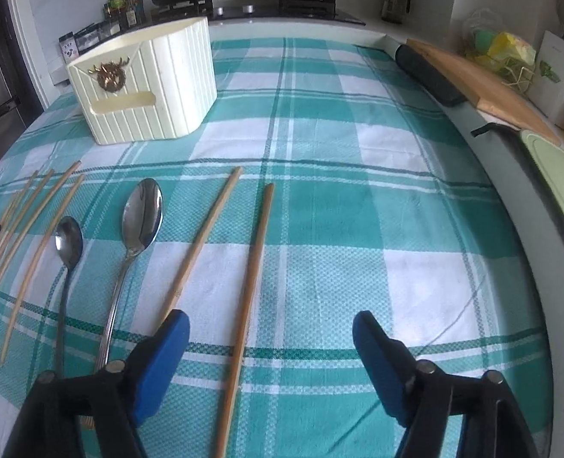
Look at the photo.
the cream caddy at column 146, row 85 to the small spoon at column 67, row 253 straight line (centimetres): 18.1
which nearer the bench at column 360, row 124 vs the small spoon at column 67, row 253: small spoon
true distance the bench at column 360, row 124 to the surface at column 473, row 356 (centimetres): 27.3
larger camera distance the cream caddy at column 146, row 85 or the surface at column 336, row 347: cream caddy at column 146, row 85
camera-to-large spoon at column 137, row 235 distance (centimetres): 18.4
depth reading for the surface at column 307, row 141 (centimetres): 27.0
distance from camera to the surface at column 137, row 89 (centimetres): 21.9
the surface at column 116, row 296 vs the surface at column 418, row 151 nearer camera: surface at column 116, row 296
